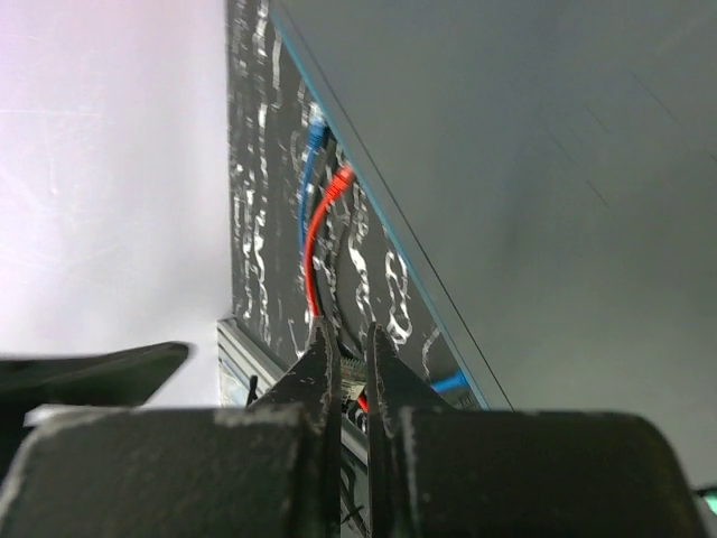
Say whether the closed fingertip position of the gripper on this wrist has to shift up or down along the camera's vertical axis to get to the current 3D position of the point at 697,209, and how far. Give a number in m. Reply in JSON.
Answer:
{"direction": "up", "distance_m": 0.043}

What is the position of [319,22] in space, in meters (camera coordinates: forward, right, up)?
(0.332, -0.033, 0.191)

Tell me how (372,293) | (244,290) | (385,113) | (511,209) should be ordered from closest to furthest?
(511,209) → (385,113) → (372,293) → (244,290)

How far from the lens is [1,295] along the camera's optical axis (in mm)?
563

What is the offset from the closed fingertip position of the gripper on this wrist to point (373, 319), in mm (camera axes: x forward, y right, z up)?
(252, 11, -23)

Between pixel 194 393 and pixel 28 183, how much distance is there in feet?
1.365

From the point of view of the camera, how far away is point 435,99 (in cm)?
25.2

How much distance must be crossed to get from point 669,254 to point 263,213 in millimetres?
463

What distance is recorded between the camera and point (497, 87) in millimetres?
219

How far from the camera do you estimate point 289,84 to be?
0.464m

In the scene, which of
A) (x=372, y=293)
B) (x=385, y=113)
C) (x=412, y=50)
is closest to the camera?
(x=412, y=50)

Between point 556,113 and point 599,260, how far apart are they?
0.226 feet

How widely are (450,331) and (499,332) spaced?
0.114 ft

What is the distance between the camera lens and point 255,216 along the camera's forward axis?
1.892 ft

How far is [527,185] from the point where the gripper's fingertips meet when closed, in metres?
0.122

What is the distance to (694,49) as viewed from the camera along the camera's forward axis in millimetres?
154

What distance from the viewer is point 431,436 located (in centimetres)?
4.0

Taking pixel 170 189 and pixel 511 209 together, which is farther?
pixel 170 189

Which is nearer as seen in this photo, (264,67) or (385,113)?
(385,113)

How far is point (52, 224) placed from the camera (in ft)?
1.882

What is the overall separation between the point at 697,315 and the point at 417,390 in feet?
0.461

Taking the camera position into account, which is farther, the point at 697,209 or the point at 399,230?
the point at 399,230

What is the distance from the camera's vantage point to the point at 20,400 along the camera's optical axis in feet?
0.712

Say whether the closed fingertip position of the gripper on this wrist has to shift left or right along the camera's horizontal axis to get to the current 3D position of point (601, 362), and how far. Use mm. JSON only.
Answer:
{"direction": "right", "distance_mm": 109}

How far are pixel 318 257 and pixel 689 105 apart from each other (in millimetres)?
350

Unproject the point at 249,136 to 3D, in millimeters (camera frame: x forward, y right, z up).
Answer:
(562, -146, 177)

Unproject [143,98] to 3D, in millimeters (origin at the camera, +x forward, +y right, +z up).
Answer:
(593, -299, 240)
